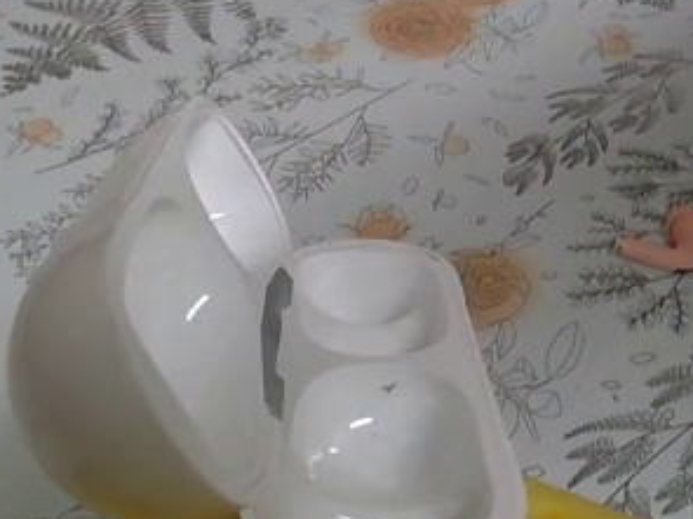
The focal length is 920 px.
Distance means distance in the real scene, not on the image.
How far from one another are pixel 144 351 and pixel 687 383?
0.654 feet

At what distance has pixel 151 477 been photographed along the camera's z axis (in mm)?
76

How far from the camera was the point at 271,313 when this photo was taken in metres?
0.091

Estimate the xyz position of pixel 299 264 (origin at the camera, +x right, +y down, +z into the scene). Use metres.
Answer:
(-0.005, 0.000, 0.097)

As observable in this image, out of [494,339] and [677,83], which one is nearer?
[494,339]

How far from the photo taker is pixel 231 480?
7.5 centimetres

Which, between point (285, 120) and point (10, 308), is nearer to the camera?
point (10, 308)

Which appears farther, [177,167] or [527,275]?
[527,275]

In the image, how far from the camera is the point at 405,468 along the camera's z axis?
7.6cm

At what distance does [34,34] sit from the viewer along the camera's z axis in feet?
1.228

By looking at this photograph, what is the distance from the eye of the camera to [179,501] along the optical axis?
0.254 feet

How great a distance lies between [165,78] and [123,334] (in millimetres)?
290

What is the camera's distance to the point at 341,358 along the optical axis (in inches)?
3.35

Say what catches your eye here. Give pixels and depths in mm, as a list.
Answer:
- charging case (372,452): 77 mm

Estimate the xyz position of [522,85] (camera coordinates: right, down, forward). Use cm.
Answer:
(6.5, -6.5, 33.6)

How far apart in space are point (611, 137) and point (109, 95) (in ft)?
0.606

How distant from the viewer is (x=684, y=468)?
8.83 inches

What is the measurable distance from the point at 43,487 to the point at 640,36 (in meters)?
0.270
